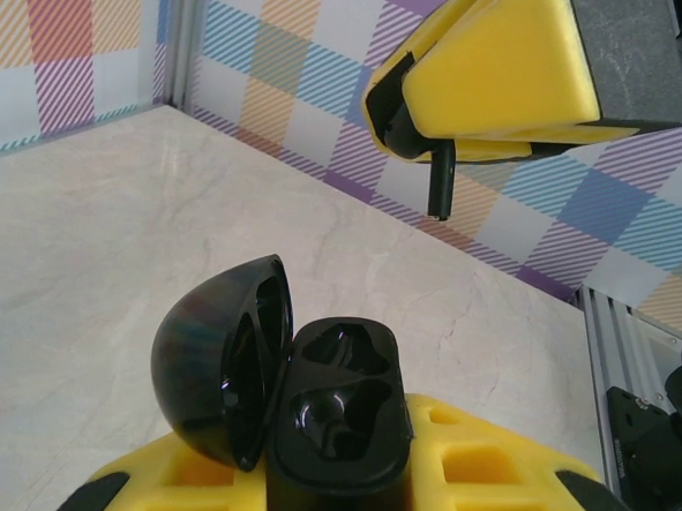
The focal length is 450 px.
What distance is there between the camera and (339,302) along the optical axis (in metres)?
0.490

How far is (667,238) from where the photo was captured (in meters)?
0.624

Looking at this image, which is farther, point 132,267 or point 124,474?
point 132,267

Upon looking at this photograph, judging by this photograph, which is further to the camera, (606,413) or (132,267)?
(606,413)

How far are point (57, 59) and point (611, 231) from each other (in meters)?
0.771

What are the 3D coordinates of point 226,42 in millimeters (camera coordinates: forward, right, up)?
(719, -183, 342)

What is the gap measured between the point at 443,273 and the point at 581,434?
0.237 meters

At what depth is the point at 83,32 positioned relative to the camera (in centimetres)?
56.6

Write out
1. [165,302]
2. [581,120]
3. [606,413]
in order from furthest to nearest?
[606,413] > [165,302] > [581,120]

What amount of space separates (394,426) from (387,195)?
692mm

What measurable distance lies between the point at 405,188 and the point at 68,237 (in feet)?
1.567

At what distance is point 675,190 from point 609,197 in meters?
0.075

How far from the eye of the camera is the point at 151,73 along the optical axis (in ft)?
2.354

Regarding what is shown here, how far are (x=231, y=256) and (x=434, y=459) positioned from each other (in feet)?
1.475

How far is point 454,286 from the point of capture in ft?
1.914

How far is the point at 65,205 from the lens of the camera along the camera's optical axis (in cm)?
47.1

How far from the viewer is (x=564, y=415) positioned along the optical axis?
0.464 metres

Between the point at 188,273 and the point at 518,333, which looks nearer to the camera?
the point at 188,273

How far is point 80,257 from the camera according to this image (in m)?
0.423

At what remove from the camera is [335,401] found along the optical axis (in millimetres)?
71

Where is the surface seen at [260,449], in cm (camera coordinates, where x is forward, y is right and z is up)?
(6.2, -1.1, -2.7)

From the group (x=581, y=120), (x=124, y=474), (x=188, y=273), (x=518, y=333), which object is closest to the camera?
(x=124, y=474)

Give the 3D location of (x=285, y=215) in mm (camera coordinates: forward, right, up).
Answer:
(586, -72, 52)
